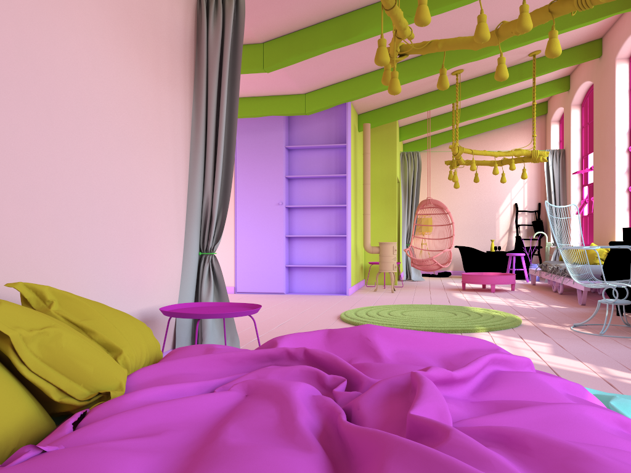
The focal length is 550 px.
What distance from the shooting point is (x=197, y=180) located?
3981 millimetres

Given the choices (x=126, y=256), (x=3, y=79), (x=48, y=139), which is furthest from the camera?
(x=126, y=256)

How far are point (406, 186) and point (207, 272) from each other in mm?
8325

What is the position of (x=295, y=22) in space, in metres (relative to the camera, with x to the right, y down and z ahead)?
(-0.20, -2.21, 5.49)

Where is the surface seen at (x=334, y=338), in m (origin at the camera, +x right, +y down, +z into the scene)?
(0.08, 0.39, 2.21)

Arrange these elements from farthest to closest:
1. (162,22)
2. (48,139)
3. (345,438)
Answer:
1. (162,22)
2. (48,139)
3. (345,438)

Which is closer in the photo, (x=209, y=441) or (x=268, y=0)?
(x=209, y=441)

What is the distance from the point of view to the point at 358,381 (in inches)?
67.5

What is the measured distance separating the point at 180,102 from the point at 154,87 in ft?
1.20

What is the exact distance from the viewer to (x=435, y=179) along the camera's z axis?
13486 millimetres

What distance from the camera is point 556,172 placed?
11129 mm

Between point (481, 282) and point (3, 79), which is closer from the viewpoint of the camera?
point (3, 79)

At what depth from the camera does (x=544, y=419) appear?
136 cm

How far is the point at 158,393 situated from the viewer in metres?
1.59

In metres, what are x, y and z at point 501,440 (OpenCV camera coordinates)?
(0.41, 0.44, 1.22)

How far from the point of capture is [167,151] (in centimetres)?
366

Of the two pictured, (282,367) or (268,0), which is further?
(268,0)

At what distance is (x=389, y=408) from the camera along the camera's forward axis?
1424 millimetres

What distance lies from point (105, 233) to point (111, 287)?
308mm

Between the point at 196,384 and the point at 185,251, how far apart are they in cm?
231

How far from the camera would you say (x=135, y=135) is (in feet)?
10.7

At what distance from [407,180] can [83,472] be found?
36.5 ft

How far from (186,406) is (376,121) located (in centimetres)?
861
